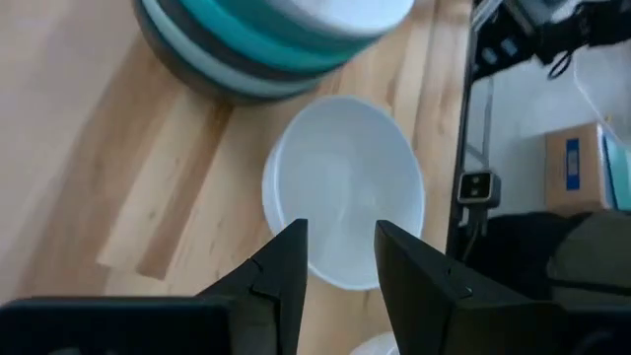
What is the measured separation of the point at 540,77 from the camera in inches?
113.98

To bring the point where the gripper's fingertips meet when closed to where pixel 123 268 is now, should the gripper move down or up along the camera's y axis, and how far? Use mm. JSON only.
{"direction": "down", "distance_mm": 41}

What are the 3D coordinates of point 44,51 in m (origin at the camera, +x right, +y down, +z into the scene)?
(-0.180, -0.085, 0.209)

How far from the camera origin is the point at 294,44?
0.158 metres

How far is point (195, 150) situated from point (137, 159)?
4.2 centimetres

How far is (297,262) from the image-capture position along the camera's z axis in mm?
79

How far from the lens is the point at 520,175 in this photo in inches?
95.29

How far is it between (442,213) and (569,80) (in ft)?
12.230

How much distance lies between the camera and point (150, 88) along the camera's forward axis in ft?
0.798

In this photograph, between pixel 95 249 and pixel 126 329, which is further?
pixel 95 249

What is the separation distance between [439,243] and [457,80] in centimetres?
27.0

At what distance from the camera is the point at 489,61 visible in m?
0.744

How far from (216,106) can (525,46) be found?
0.730 m

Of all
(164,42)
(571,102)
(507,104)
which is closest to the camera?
(164,42)

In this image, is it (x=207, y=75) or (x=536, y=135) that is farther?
(x=536, y=135)

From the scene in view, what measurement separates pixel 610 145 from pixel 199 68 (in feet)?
10.169

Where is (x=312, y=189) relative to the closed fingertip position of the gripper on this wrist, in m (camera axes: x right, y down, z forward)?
(-0.015, -0.010, 0.179)

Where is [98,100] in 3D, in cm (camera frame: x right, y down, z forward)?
(-15.4, -5.6, 22.2)

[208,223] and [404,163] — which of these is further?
[404,163]

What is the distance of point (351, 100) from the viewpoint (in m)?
0.277

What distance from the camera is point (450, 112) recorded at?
48.5 cm

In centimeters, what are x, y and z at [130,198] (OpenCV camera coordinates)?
(-13.2, 1.3, 22.5)

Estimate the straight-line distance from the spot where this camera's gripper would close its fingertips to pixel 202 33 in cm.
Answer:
12.6

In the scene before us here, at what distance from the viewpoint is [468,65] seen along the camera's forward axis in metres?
0.538

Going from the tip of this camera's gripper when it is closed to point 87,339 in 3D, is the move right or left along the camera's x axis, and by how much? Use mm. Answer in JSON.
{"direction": "left", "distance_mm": 36}

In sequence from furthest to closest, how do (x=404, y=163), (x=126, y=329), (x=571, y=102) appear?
(x=571, y=102) > (x=404, y=163) > (x=126, y=329)

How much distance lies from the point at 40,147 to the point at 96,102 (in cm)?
4.5
